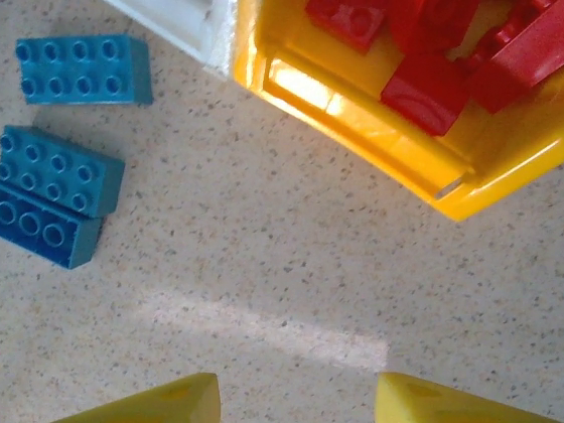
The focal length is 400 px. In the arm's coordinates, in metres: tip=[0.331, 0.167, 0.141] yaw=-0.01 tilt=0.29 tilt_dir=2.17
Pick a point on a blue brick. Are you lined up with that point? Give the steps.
Blue brick: pixel (93, 69)
Spot straight below the gripper: (335, 256)
Gap right in the picture ≈ -0.120 m
Gap up in the picture ≈ 0.099 m
Picture right, in the arm's axes = (cos(yaw), sin(yaw)) = (cos(-0.01), sin(-0.01)) = (1.000, -0.010)
Picture up, in the arm's axes = (-sin(yaw), cos(yaw)) = (0.010, 1.000)
Move = gap right × picture right + gap up × picture up = -0.120 × (1.000, -0.010) + 0.099 × (0.010, 1.000) = (-0.119, 0.100) m
New position = tip + move = (0.331, 0.167) + (-0.119, 0.100) = (0.212, 0.267) m
Length of the move = √((-0.119)² + 0.100²) = 0.155 m
Lined up (within 0.02 m)? 0.155 ≥ 0.02, so no
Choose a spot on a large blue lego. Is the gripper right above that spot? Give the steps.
Large blue lego: pixel (61, 236)
Spot straight below the gripper: (335, 256)
Gap right in the picture ≈ -0.152 m
Gap up in the picture ≈ 0.012 m
Picture right, in the arm's axes = (cos(yaw), sin(yaw)) = (cos(-0.01), sin(-0.01)) = (1.000, -0.010)
Picture up, in the arm's axes = (-sin(yaw), cos(yaw)) = (0.010, 1.000)
Move = gap right × picture right + gap up × picture up = -0.152 × (1.000, -0.010) + 0.012 × (0.010, 1.000) = (-0.152, 0.014) m
New position = tip + move = (0.331, 0.167) + (-0.152, 0.014) = (0.179, 0.181) m
Length of the move = √((-0.152)² + 0.014²) = 0.153 m
Lined up (within 0.02 m)? 0.153 ≥ 0.02, so no
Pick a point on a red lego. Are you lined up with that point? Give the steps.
Red lego: pixel (426, 91)
Spot straight below the gripper: (335, 256)
Gap right in the picture ≈ 0.038 m
Gap up in the picture ≈ 0.079 m
Picture right, in the arm's axes = (cos(yaw), sin(yaw)) = (cos(-0.01), sin(-0.01)) = (1.000, -0.010)
Picture up, in the arm's axes = (-sin(yaw), cos(yaw)) = (0.010, 1.000)
Move = gap right × picture right + gap up × picture up = 0.038 × (1.000, -0.010) + 0.079 × (0.010, 1.000) = (0.039, 0.079) m
New position = tip + move = (0.331, 0.167) + (0.039, 0.079) = (0.370, 0.246) m
Length of the move = √(0.039² + 0.079²) = 0.088 m
Lined up (within 0.02 m)? 0.088 ≥ 0.02, so no
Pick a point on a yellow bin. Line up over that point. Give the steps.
Yellow bin: pixel (290, 62)
Spot straight below the gripper: (335, 256)
Gap right in the picture ≈ -0.015 m
Gap up in the picture ≈ 0.091 m
Picture right, in the arm's axes = (cos(yaw), sin(yaw)) = (cos(-0.01), sin(-0.01)) = (1.000, -0.010)
Picture up, in the arm's axes = (-sin(yaw), cos(yaw)) = (0.010, 1.000)
Move = gap right × picture right + gap up × picture up = -0.015 × (1.000, -0.010) + 0.091 × (0.010, 1.000) = (-0.014, 0.091) m
New position = tip + move = (0.331, 0.167) + (-0.014, 0.091) = (0.317, 0.258) m
Length of the move = √((-0.014)² + 0.091²) = 0.092 m
Lined up to begin with (within 0.02 m)? 0.092 ≥ 0.02, so no
